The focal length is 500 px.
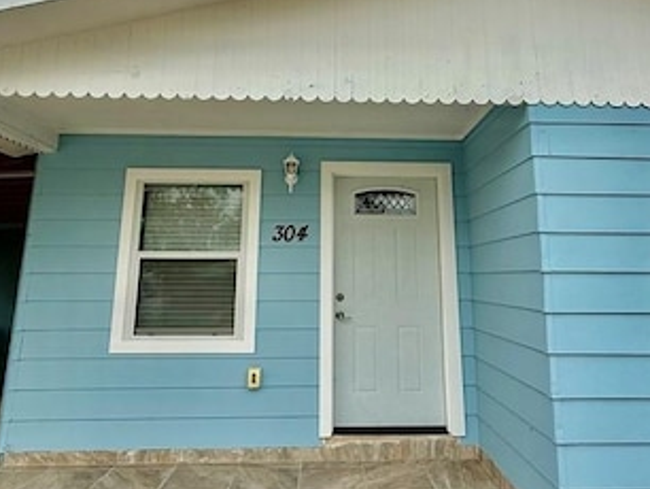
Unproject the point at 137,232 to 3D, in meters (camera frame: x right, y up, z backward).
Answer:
(-1.39, 0.14, -3.85)

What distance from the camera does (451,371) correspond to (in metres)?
3.81

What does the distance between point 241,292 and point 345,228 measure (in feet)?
2.97

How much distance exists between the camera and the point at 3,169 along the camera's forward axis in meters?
4.41

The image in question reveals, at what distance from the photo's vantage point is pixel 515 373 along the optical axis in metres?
3.03

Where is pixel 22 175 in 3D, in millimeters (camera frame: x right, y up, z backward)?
(-2693, 678, -4567)

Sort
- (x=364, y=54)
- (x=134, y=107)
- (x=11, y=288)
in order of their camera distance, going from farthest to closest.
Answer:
(x=11, y=288)
(x=134, y=107)
(x=364, y=54)

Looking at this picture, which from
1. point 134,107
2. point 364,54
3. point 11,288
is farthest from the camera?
point 11,288

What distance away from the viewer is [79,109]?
10.9 feet

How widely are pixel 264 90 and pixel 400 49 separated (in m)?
0.75

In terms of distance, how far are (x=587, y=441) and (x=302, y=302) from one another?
199cm

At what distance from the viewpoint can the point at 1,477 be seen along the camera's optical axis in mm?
3595

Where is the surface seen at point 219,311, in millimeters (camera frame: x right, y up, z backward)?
(-760, -431, -3875)

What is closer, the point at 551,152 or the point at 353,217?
the point at 551,152

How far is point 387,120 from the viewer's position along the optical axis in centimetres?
352

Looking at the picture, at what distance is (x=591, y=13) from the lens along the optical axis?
8.23 feet

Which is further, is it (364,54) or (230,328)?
(230,328)

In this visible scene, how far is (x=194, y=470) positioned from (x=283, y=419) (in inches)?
25.2

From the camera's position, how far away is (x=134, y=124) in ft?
12.2

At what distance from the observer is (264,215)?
12.5 ft

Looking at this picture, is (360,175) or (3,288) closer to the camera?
(360,175)

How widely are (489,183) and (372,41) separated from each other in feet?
4.33

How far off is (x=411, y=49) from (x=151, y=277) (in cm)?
254
